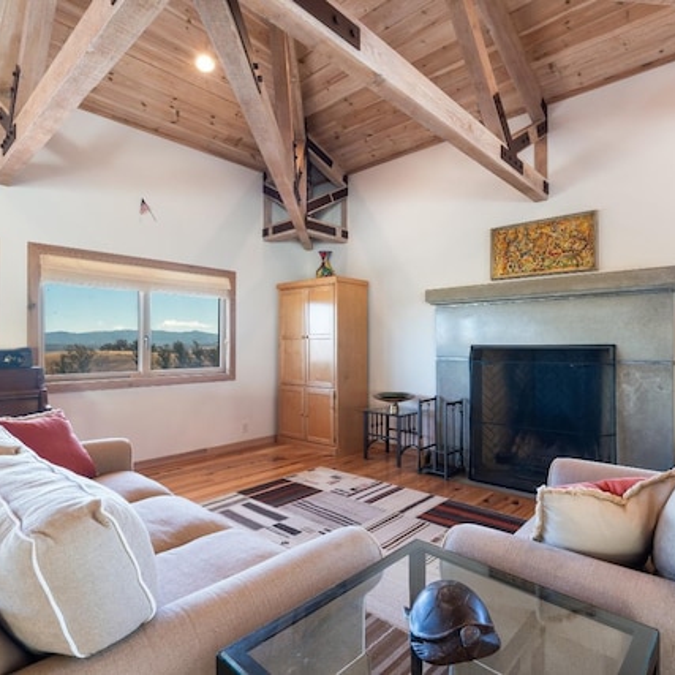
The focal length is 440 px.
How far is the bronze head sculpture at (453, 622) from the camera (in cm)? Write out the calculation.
Opposite edges: (408, 636), (499, 636)
Real size ≈ 18.8 cm
Size in pixels = 499 − 408 = 91 px
Distance = focal length × real size ÷ size in pixels = 440 × 18.8 ÷ 91 = 90.9 cm
